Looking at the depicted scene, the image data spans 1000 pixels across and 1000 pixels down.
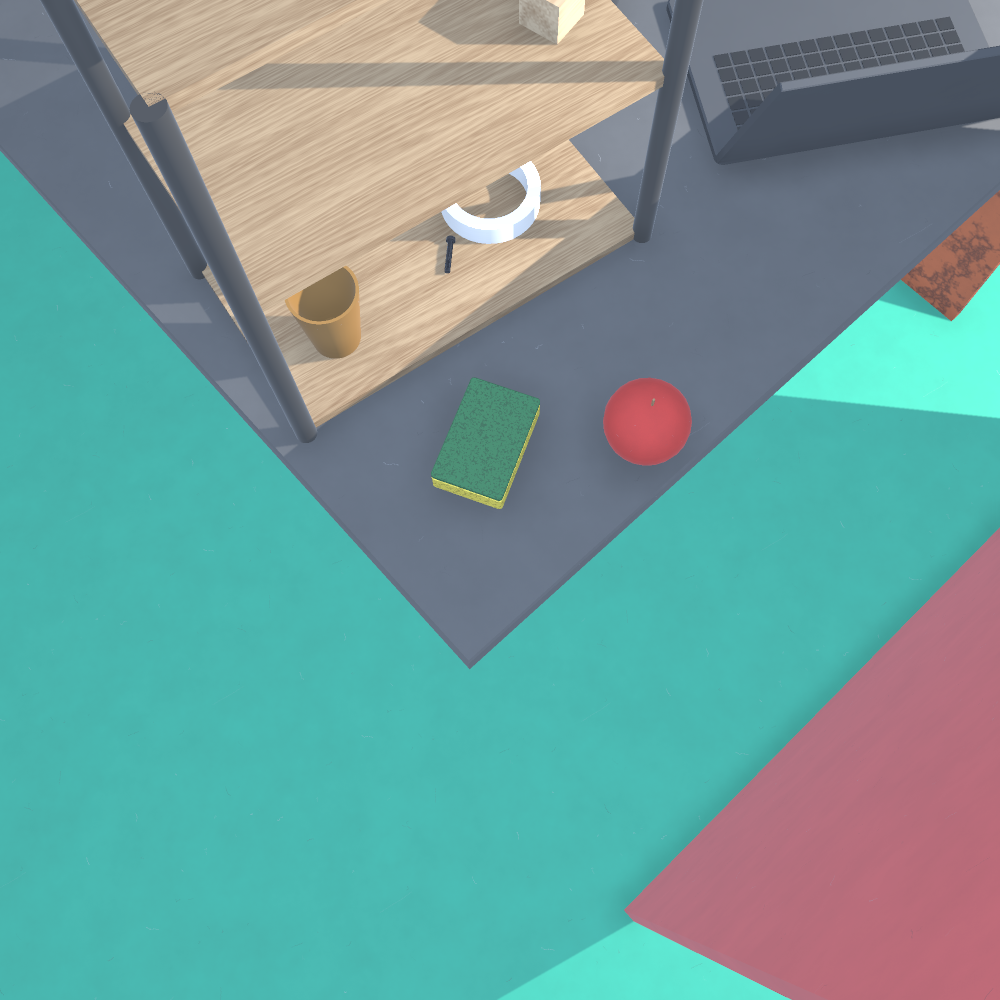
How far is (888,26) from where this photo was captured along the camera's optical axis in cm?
110.0

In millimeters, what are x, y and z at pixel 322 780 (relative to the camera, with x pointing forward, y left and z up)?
(1496, 260, -411)

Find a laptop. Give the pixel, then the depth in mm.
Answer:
(831, 43), 1092 mm

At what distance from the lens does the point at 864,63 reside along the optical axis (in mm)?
1083

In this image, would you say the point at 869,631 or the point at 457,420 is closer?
the point at 457,420

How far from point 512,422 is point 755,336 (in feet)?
0.850

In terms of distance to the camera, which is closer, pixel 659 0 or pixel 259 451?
pixel 659 0

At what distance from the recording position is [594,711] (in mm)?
1524

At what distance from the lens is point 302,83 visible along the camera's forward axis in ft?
2.683

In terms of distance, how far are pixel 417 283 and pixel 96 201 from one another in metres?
0.352

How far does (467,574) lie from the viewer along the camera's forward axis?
91.4 centimetres

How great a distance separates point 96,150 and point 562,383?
0.557 metres

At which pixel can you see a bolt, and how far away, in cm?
(449, 253), 100.5 cm

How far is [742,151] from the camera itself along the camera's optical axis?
1.020 metres

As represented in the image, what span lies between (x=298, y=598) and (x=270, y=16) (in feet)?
3.679

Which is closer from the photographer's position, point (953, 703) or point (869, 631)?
point (953, 703)

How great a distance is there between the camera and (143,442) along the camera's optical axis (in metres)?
1.680

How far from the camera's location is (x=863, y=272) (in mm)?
1013

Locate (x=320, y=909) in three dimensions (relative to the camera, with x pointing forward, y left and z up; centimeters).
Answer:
(143.7, 25.3, -57.7)
